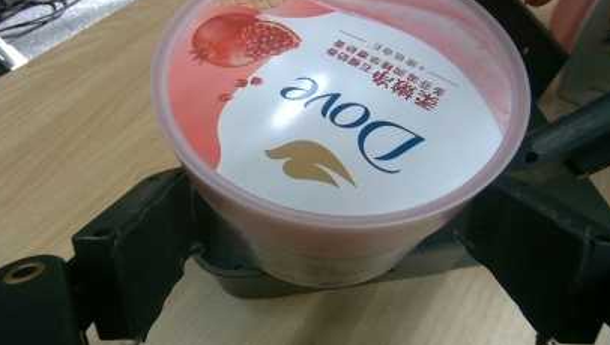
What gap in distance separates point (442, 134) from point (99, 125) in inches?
9.93

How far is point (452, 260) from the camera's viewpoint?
0.494 feet

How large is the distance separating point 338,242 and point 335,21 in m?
0.054

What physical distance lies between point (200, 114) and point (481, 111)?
6.0 cm

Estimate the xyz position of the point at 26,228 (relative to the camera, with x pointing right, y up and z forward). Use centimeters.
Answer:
(-17.2, -3.5, 19.6)

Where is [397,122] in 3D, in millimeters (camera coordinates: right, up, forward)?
(19, 11, 69)

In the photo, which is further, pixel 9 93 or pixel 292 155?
pixel 9 93

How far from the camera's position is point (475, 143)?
0.220ft

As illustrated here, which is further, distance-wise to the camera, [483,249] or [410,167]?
[483,249]

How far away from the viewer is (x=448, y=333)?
0.500ft

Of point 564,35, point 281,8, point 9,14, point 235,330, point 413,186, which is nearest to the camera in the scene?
point 413,186

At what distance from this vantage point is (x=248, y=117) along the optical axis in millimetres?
69

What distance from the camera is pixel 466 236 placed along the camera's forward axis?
0.090 meters

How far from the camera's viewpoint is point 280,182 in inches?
2.41

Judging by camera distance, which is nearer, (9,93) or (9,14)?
(9,93)

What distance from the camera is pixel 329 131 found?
6.7 centimetres

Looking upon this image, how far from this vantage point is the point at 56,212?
0.658 feet

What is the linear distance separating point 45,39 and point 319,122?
1.768 m

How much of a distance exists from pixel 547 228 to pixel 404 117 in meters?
0.037

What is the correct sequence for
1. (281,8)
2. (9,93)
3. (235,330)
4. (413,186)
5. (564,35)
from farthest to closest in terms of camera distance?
(9,93)
(564,35)
(235,330)
(281,8)
(413,186)

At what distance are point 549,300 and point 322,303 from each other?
0.112 meters

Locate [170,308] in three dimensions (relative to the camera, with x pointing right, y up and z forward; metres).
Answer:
(-0.069, -0.070, 0.165)

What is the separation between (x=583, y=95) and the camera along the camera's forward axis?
21.9 cm
